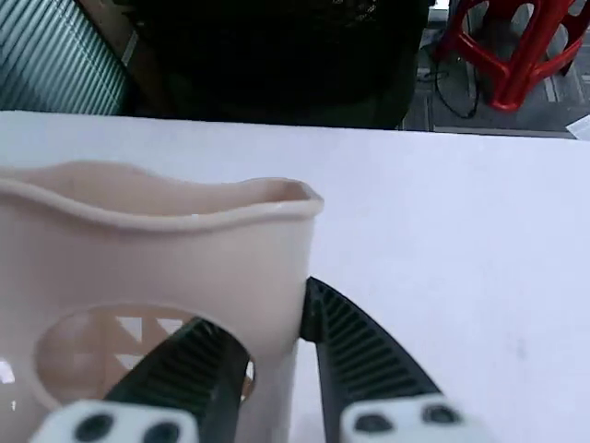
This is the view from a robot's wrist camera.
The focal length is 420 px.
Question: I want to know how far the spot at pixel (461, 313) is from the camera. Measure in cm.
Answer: 30.7 cm

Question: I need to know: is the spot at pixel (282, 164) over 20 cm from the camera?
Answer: yes

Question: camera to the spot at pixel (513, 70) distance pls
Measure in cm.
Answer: 114.4 cm

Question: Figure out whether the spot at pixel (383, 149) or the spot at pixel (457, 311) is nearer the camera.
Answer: the spot at pixel (457, 311)

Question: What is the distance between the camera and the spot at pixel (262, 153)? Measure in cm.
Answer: 36.6 cm

